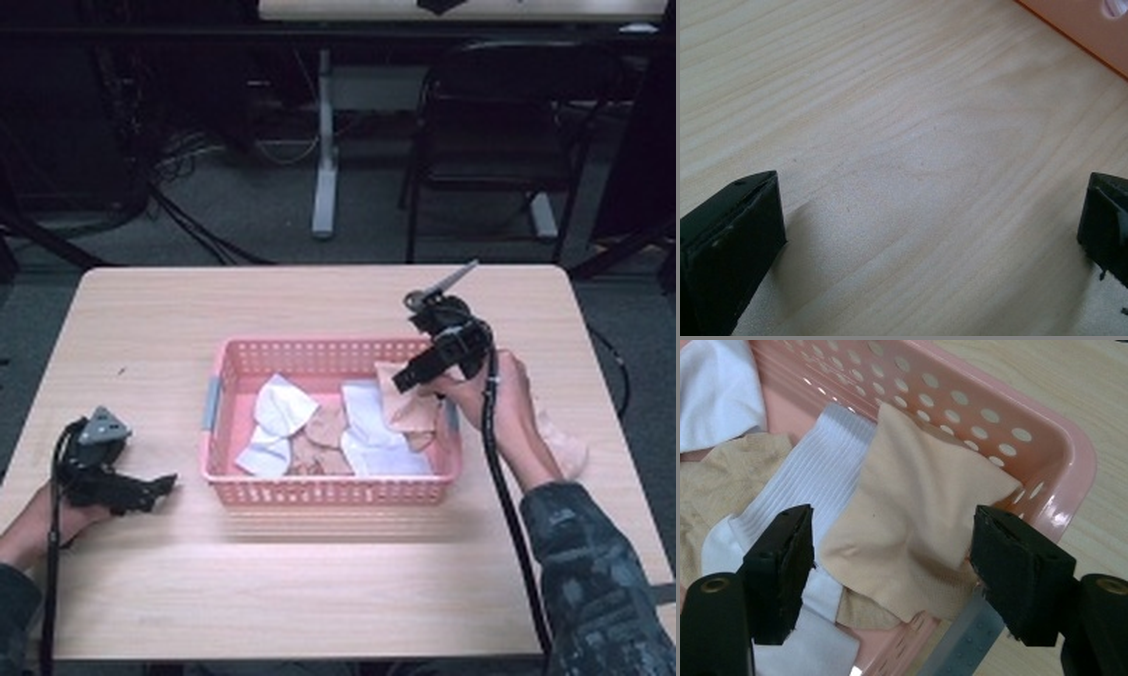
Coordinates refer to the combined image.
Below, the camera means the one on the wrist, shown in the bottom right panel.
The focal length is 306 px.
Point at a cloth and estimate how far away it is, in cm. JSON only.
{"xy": [920, 522], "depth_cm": 13.2}
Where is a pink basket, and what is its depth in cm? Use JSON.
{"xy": [1058, 445], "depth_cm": 11.2}
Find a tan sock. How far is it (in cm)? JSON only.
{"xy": [703, 508], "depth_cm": 18.5}
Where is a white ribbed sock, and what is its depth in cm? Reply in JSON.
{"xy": [801, 487], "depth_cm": 18.4}
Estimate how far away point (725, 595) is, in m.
0.064
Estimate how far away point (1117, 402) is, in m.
0.190
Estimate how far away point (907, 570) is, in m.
0.156
